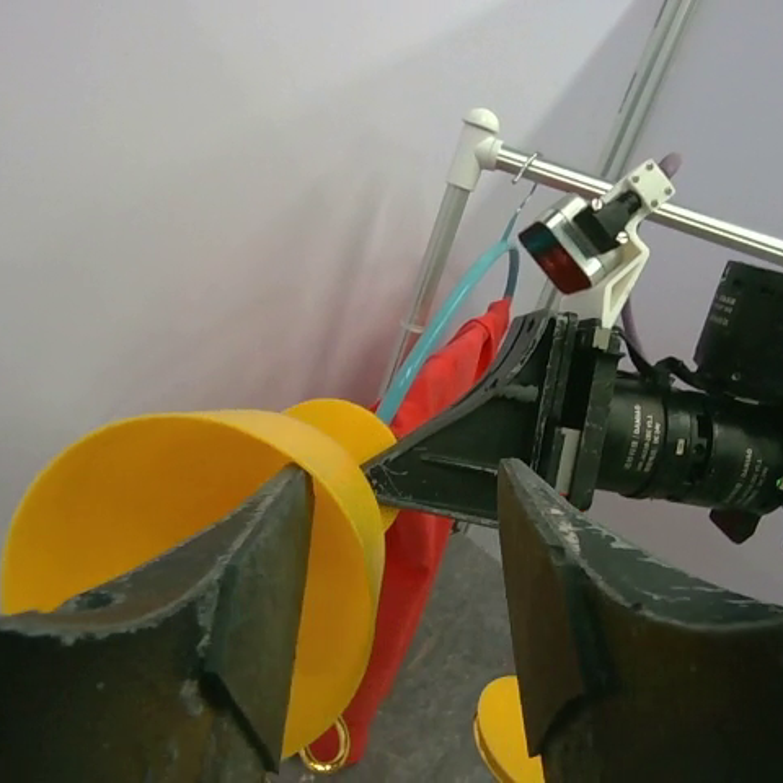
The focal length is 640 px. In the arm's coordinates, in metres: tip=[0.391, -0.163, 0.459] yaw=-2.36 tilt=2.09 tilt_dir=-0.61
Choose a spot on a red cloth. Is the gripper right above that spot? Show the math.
Red cloth: pixel (415, 542)
Going straight down, the gripper lands at: (344, 646)
Gap right in the picture ≈ 0.061 m
Gap up in the picture ≈ 0.265 m
Picture right, in the arm's axes = (cos(yaw), sin(yaw)) = (cos(-2.36), sin(-2.36)) = (-0.710, -0.704)
Picture up, in the arm's axes = (-sin(yaw), cos(yaw)) = (0.704, -0.710)
Move = gap right × picture right + gap up × picture up = 0.061 × (-0.710, -0.704) + 0.265 × (0.704, -0.710) = (0.143, -0.231) m
New position = tip + move = (0.391, -0.163) + (0.143, -0.231) = (0.534, -0.394) m
Distance to move = √(0.143² + (-0.231)²) = 0.272 m
Lined up (within 0.02 m)? 0.272 ≥ 0.02, so no
